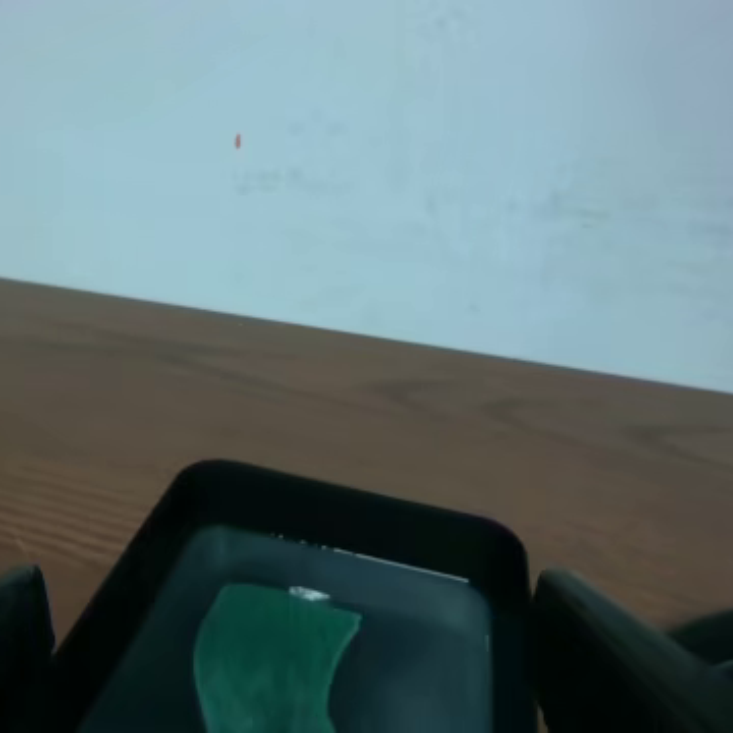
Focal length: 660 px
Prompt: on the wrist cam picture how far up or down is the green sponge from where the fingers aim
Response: Down 6.3 inches.

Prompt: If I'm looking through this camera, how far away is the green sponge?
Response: 11.3 inches.

